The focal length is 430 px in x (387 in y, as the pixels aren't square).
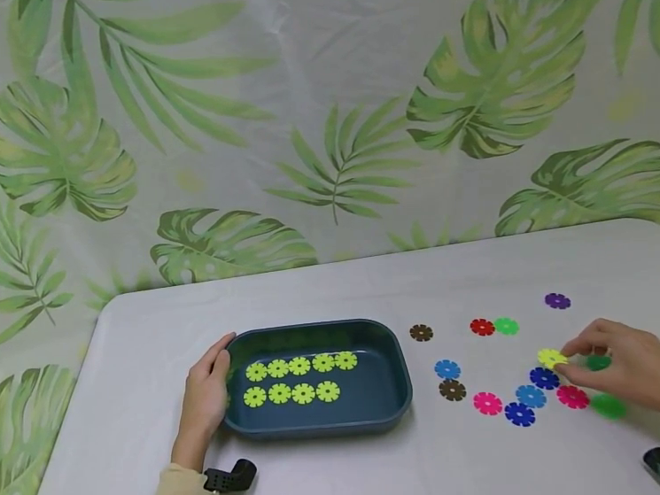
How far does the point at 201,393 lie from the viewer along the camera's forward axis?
523 mm

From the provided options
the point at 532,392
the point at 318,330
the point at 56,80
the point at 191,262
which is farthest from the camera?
the point at 191,262

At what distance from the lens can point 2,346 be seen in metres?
0.480

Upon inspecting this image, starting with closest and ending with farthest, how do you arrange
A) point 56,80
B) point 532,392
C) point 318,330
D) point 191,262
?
point 56,80 < point 532,392 < point 318,330 < point 191,262

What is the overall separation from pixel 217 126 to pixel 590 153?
1.818ft

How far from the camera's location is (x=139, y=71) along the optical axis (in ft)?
1.684

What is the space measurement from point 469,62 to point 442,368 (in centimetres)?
45.1

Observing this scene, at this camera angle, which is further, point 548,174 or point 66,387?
point 548,174

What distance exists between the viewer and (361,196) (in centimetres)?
70.5

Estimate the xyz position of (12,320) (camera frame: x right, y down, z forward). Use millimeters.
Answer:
(-410, 107, 498)

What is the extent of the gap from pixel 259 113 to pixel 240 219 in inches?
8.26

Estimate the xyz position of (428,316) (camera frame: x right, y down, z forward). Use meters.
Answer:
(0.149, 0.119, 0.708)

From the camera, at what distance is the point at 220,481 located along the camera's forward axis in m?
0.480

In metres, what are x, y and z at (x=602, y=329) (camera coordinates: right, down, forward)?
(0.323, 0.109, 0.584)

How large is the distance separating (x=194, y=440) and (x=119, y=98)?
0.491 meters

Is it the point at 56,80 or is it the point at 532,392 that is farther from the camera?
the point at 532,392

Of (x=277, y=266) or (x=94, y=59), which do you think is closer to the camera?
(x=94, y=59)

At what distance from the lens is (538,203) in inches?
31.12

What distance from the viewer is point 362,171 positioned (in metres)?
0.668

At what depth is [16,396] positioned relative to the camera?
18.96 inches

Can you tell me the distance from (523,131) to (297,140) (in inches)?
12.84

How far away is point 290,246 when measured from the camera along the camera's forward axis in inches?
30.54

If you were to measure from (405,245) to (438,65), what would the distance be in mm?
350
